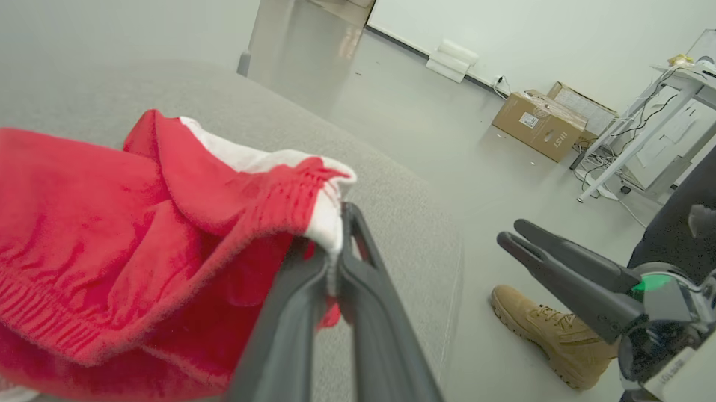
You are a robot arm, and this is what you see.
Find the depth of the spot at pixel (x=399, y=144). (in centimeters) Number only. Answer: 163.7
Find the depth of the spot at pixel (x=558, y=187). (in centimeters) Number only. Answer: 197.8
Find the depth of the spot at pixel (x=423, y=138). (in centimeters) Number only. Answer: 181.4
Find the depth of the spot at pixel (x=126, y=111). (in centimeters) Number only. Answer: 32.3
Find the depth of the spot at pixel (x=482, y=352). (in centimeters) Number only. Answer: 78.2
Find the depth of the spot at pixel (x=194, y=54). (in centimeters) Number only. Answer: 89.5
